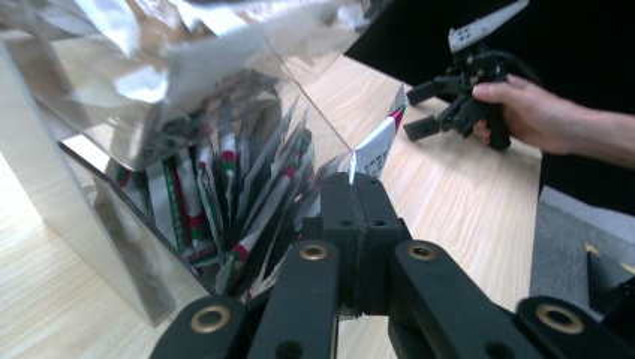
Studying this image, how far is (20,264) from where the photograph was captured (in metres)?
0.209

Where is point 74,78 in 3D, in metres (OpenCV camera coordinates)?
(-0.081, -0.034, 0.108)

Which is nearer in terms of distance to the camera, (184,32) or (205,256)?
(184,32)

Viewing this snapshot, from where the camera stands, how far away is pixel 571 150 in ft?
1.205

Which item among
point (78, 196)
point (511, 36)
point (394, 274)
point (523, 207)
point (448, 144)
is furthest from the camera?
point (511, 36)

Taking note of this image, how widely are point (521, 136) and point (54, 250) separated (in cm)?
48.6

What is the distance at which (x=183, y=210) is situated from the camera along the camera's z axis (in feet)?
0.565

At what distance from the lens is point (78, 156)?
0.129 meters

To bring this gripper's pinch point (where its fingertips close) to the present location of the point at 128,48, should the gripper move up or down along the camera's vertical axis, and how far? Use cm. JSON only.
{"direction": "up", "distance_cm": 4.2}

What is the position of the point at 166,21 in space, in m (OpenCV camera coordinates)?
(-0.041, -0.043, 0.088)

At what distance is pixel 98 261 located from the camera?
0.637 feet

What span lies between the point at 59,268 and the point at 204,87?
0.196 m

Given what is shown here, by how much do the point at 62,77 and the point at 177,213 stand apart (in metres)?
0.079

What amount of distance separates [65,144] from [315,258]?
12.1 cm

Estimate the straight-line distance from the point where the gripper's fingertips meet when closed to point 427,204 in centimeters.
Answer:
24.4

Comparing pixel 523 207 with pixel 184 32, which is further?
pixel 523 207

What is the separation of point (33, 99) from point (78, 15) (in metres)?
0.045

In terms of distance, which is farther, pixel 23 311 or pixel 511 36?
pixel 511 36

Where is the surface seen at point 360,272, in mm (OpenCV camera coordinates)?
(11, 24, 83)

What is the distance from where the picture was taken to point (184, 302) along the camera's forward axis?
184 mm

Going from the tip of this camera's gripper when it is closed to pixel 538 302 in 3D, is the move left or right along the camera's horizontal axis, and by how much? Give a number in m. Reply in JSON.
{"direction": "right", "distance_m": 0.029}

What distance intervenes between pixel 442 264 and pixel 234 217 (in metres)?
0.117

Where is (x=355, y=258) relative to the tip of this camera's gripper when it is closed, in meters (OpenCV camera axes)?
(0.000, 0.012, -0.032)

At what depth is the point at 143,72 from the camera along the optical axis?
0.290 ft

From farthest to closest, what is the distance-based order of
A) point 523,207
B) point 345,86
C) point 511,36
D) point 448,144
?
1. point 511,36
2. point 345,86
3. point 448,144
4. point 523,207

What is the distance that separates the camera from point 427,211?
0.325m

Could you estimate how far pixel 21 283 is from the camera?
0.202 m
